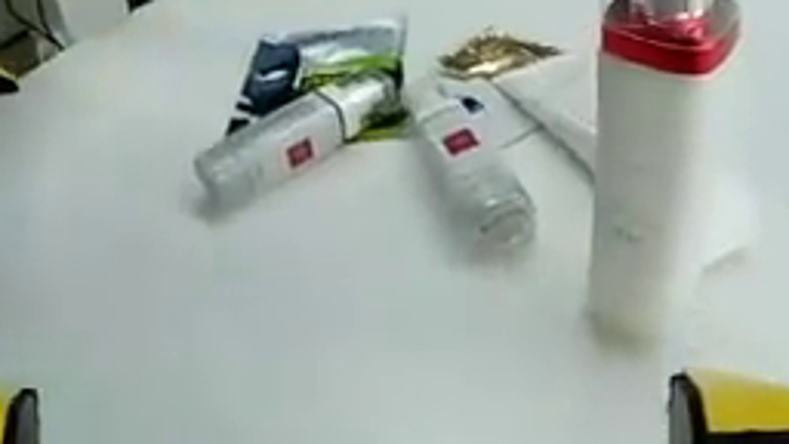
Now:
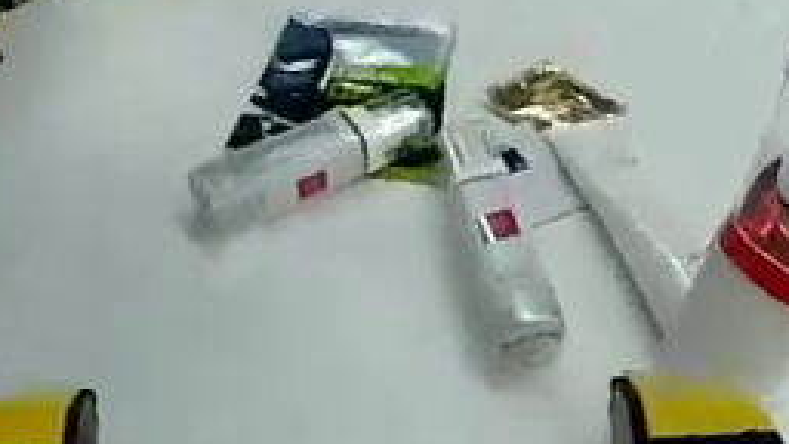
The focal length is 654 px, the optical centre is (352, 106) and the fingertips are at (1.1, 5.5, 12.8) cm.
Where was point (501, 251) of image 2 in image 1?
[465, 159]
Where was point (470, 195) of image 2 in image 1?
[431, 128]
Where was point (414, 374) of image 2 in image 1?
[406, 280]
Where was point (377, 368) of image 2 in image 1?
[377, 277]
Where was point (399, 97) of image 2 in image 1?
[364, 76]
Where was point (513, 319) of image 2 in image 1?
[483, 207]
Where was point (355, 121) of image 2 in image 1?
[330, 96]
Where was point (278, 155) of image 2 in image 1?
[268, 133]
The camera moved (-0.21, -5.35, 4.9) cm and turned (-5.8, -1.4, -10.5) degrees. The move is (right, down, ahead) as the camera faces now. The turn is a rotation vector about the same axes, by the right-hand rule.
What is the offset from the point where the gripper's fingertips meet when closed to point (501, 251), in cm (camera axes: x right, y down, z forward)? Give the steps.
Match in image 1: (465, 159)
Lens distortion: small
Without the rotation = (465, 159) rotated by (5.8, 1.4, 10.5) degrees = (475, 114)
Parallax in y = 114 − 251 = -137 px
Pixels from centre = 114 − 106 = 8 px
Depth = (focal length × move down − pixels from centre × move ahead) / parallax = (654 × (-5.35) − 8 × 4.9) / (-137) = (-3498.9 − 39.2) / (-137) = -3538.1 / (-137) = 25.8 cm
Right of the camera ≈ 6.1 cm
Down from the camera ≈ 6.0 cm
Offset = (right, down, depth) − fingertips = (6.1, 6.0, 25.8) − (1.1, 5.5, 12.8) = (5.0, 0.5, 13.0) cm
Between the fingers? no
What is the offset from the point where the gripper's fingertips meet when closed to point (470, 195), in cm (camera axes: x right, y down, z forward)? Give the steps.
Match in image 1: (431, 128)
Lens distortion: small
Without the rotation = (431, 128) rotated by (5.8, 1.4, 10.5) degrees = (448, 78)
Parallax in y = 78 − 195 = -117 px
Pixels from centre = 78 − 106 = -28 px
Depth = (focal length × move down − pixels from centre × move ahead) / parallax = (654 × (-5.35) − (-28) × 4.9) / (-117) = (-3498.9 − (-137.2)) / (-117) = -3361.7 / (-117) = 28.7 cm
Right of the camera ≈ 5.3 cm
Down from the camera ≈ 4.0 cm
Offset = (right, down, depth) − fingertips = (5.3, 4.0, 28.7) − (1.1, 5.5, 12.8) = (4.2, -1.5, 15.9) cm
Between the fingers? no
